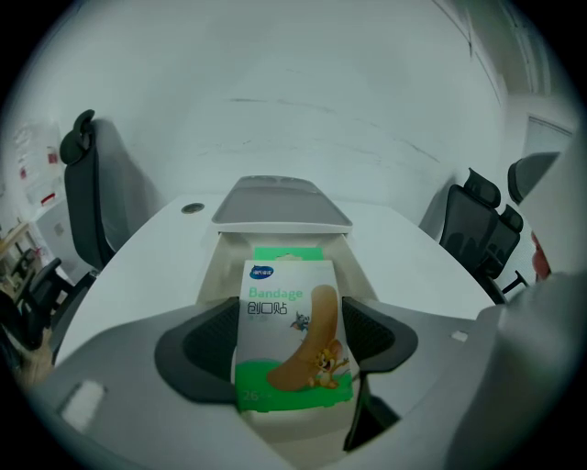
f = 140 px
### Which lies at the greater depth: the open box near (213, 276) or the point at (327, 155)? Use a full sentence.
Of the pair the open box near (213, 276) and the point at (327, 155), the one farther out is the point at (327, 155).

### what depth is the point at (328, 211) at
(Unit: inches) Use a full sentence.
From the viewpoint of this photo, the point at (328, 211) is 8.8 in away.

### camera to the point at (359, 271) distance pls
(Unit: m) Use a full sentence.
The z-distance from the camera to the point at (359, 271) is 0.144 m.

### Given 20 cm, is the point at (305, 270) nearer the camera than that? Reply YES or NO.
YES

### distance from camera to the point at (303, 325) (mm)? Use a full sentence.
The z-distance from the camera to the point at (303, 325) is 79 mm.

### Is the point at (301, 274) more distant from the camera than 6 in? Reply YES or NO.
NO

